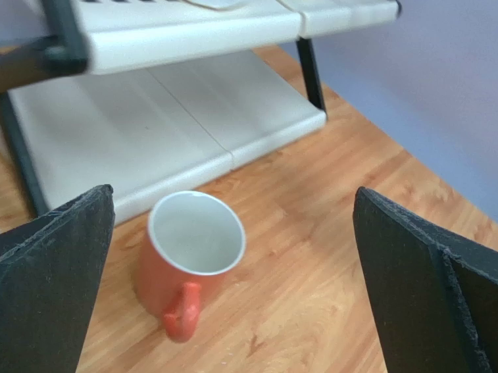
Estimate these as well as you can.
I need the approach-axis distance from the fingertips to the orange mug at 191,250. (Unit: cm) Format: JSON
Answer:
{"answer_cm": 9.8}
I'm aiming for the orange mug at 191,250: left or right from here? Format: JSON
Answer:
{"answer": "left"}
